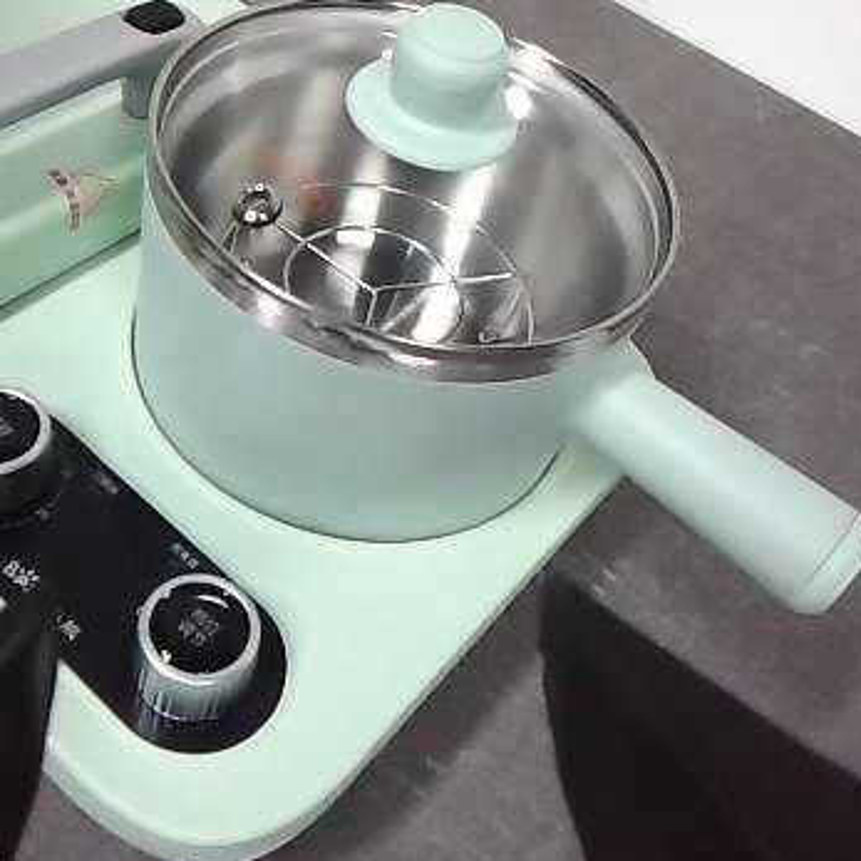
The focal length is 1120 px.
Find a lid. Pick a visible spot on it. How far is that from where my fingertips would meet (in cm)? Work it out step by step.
Where the fingertips would meet: pixel (306, 619), depth ≈ 12.3 cm
Lid: pixel (363, 241), depth ≈ 39.1 cm
Ahead = object depth − fingertip depth = 39.1 − 12.3 = 26.8 cm
Right of the fingertips ≈ 2.2 cm
Down from the fingertips ≈ -6.8 cm
Distance = √(ahead² + right² + down²) = √(26.8² + 2.2² + (-6.8)²) = 27.7 cm
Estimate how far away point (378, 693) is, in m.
0.311
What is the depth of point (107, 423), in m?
0.357
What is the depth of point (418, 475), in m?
0.319
